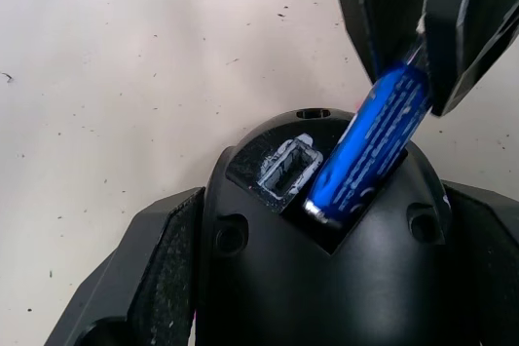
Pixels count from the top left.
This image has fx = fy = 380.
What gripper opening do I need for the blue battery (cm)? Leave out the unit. 1.3
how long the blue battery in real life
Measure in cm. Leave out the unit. 3.9
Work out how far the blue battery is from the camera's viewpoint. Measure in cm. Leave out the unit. 8.3
